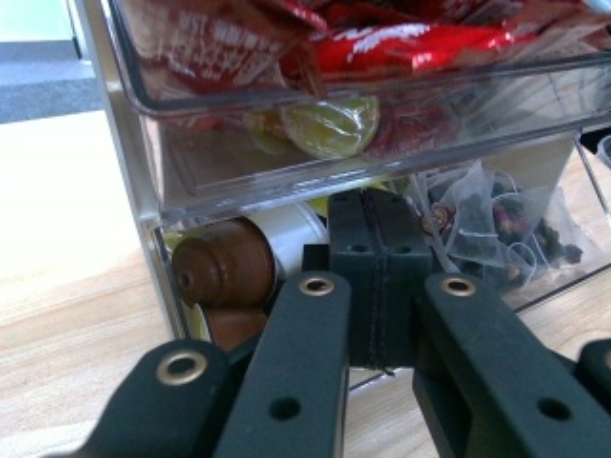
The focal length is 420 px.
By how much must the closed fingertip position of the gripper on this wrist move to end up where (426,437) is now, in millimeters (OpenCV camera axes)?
(53, 120, 125)

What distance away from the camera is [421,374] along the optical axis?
81mm

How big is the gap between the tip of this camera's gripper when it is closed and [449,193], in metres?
0.156

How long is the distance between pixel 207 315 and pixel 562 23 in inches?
6.10

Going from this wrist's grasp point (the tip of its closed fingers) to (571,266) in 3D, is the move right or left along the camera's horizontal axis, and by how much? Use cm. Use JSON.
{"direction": "right", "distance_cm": 14.6}

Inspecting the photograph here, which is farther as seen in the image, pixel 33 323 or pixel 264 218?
pixel 33 323

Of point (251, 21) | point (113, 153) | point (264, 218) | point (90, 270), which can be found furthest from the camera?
point (113, 153)

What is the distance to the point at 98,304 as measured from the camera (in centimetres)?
27.0

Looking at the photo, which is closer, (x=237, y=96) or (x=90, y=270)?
(x=237, y=96)

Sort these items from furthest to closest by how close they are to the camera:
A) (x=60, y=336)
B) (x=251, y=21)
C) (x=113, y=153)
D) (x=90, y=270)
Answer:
(x=113, y=153), (x=90, y=270), (x=60, y=336), (x=251, y=21)

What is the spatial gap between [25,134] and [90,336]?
207 mm

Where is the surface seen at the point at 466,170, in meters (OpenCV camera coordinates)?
(0.105, -0.038, 0.261)

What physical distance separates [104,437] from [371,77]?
6.2 cm

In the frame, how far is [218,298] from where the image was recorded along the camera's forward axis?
0.192 meters

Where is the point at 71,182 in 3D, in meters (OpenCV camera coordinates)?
(-0.180, -0.036, 0.333)

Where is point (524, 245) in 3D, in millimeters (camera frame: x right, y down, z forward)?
(140, 10, 254)

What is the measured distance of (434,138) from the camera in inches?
6.72

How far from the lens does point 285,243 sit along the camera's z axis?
0.209 meters

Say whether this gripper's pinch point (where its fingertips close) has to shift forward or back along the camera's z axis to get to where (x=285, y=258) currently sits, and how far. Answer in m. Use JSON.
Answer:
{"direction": "forward", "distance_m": 0.100}

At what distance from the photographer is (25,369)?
0.240 m

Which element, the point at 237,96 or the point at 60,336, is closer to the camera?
the point at 237,96

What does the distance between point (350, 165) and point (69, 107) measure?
5.395ft

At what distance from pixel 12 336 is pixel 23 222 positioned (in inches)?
3.52

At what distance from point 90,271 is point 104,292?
2.0cm

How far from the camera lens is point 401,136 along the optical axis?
16.4 centimetres

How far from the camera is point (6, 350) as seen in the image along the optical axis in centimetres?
24.6

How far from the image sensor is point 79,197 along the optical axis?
12.75 inches
